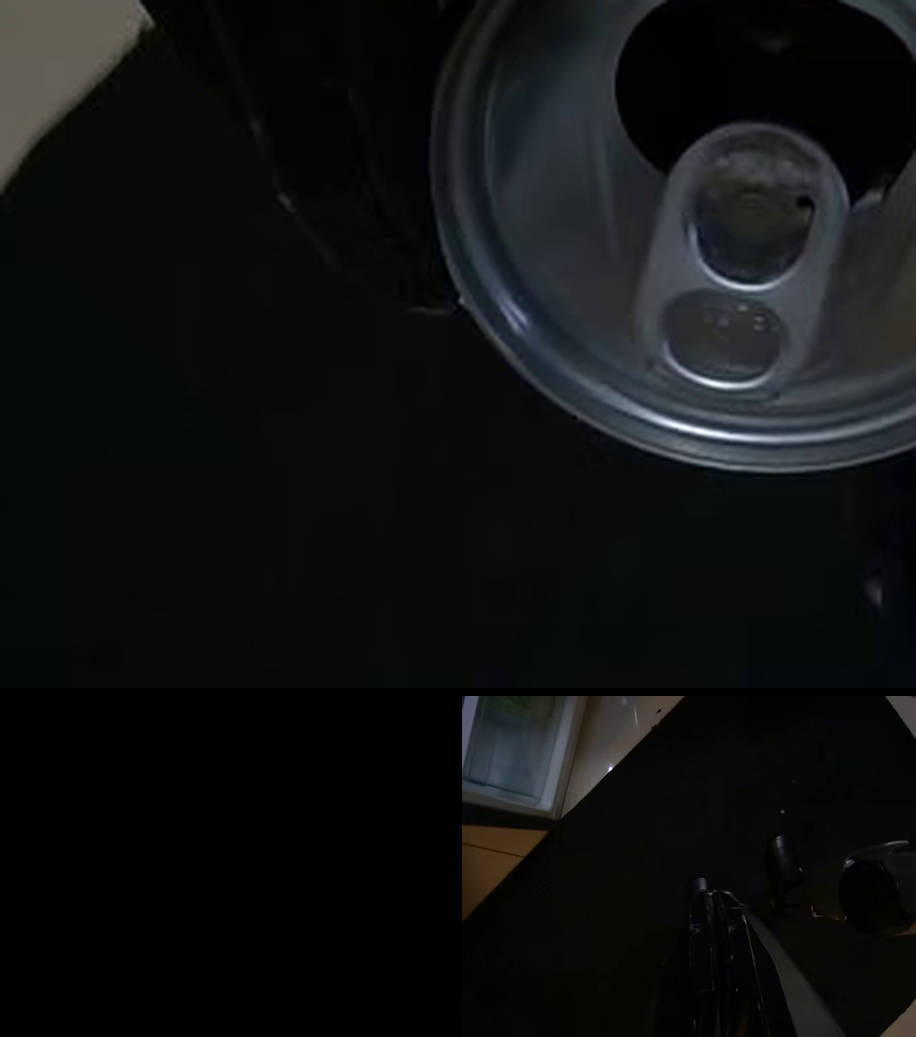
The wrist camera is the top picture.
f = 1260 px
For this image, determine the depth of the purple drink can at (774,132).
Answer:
78 millimeters.
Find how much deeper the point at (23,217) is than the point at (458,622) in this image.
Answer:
108 millimeters.
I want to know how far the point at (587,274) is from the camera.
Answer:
92 millimeters.
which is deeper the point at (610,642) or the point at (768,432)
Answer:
The point at (610,642).
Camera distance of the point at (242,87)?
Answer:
77 millimeters.
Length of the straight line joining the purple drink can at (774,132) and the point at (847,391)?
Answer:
24 millimeters.
